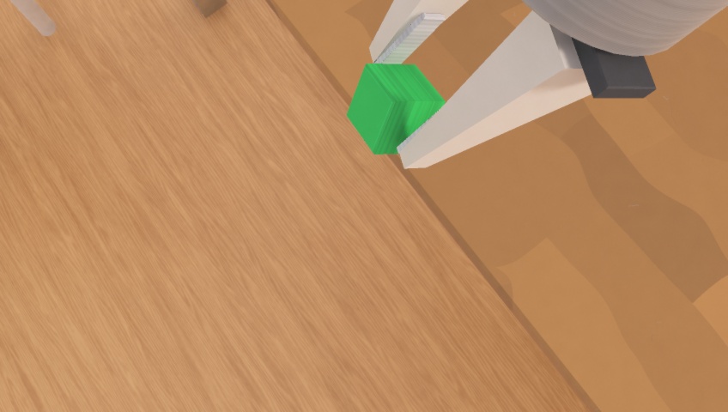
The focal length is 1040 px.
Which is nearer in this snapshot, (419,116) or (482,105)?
(482,105)

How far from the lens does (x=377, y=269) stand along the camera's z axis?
57.69 inches

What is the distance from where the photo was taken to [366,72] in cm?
35.5

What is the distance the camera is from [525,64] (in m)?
0.284

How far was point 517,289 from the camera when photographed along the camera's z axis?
0.625 metres

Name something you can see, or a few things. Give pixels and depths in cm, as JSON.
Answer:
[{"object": "cube", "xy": [391, 105], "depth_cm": 34.4}]

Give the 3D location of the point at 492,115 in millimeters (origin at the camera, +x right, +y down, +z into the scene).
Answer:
(37, -26, 302)

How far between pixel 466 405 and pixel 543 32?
1.149 m

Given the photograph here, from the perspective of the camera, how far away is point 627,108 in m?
0.652

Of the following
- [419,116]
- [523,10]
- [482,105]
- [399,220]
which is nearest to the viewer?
[482,105]

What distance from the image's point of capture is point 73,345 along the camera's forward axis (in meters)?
1.509

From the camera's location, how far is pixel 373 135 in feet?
1.161

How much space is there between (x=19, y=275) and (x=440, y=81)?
106.4 cm

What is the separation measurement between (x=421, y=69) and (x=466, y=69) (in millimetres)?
30

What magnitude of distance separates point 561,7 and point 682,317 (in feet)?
1.284

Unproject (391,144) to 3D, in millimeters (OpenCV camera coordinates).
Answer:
(9, -21, 356)

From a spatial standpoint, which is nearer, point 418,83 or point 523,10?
point 418,83

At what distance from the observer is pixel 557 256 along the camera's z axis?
2.060 feet
